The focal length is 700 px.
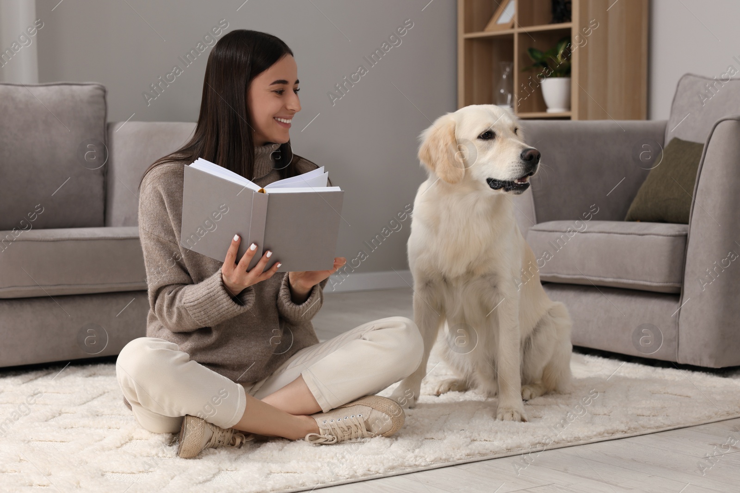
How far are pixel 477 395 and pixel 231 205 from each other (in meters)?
1.04

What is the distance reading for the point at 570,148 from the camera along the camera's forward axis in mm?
2775

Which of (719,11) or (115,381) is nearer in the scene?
(115,381)

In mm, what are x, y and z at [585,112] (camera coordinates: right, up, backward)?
(1196, 743, -3904)

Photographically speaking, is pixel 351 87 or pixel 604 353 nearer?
pixel 604 353

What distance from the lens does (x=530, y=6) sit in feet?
13.9

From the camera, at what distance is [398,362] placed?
156cm

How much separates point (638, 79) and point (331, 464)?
11.3ft

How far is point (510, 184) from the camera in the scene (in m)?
1.74

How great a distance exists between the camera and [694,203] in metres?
2.17

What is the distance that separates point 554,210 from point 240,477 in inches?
70.9

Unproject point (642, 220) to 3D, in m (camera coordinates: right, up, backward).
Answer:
(1.02, 0.10, -2.62)

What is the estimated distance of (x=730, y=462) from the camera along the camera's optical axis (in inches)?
55.6

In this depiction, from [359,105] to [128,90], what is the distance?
4.56ft

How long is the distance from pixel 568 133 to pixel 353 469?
1.87 meters

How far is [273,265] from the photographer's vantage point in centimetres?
132

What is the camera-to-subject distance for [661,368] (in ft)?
7.57

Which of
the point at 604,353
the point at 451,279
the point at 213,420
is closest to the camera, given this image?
the point at 213,420

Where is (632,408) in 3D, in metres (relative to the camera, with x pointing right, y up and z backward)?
(0.68, -0.42, -1.81)

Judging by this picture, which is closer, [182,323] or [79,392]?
[182,323]

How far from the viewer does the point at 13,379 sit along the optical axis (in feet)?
7.08

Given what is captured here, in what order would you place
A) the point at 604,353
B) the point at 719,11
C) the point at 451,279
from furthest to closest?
the point at 719,11, the point at 604,353, the point at 451,279

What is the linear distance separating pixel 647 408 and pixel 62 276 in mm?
1756
